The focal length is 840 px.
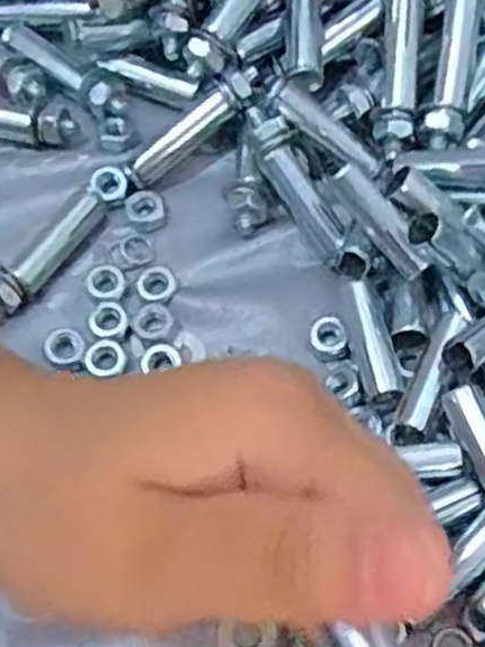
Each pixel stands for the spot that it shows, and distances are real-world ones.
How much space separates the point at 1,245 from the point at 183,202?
0.062 metres

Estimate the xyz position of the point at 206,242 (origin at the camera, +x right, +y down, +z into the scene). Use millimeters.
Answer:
(-12, -27, 287)

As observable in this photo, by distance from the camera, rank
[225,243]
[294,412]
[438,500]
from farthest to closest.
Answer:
[225,243] → [438,500] → [294,412]

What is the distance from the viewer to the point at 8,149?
0.304 meters

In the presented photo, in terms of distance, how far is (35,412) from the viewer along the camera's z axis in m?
0.180

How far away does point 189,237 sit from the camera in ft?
0.949

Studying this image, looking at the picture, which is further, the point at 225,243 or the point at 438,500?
the point at 225,243

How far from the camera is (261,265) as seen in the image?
282 mm

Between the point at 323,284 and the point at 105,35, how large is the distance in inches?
4.62

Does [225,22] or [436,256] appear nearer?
[436,256]

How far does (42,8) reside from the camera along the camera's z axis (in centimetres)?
32.3

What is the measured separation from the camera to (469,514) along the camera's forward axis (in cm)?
22.9

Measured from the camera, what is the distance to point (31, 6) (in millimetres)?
323

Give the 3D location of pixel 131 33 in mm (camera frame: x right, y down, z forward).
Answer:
(-38, -100, 308)

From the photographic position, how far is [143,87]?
1.027 feet

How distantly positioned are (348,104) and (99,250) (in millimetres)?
97

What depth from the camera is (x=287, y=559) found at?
0.134 meters

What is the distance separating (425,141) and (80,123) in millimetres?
120

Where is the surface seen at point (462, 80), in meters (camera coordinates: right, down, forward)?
(0.072, -0.079, 0.283)

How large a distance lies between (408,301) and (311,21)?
0.336ft

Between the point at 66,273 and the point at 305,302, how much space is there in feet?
0.258

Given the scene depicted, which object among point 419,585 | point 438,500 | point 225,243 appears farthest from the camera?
point 225,243

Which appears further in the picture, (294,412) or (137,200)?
(137,200)
